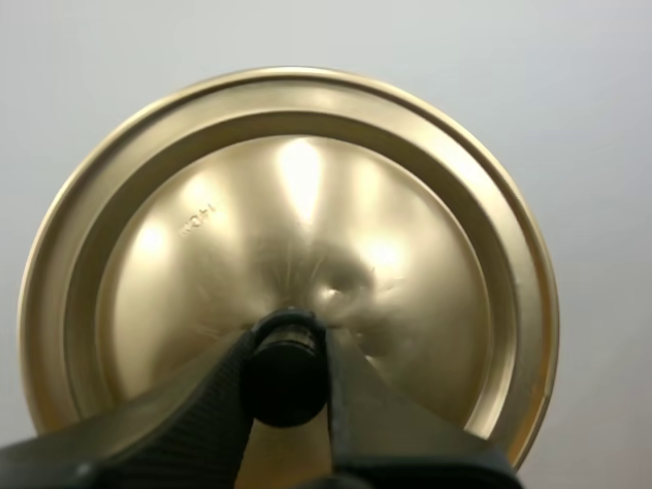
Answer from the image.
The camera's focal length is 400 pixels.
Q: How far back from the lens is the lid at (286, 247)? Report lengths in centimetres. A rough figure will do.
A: approx. 15 cm
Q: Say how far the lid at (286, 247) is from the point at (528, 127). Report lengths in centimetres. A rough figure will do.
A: approx. 31 cm
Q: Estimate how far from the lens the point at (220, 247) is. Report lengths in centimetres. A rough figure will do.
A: approx. 15 cm
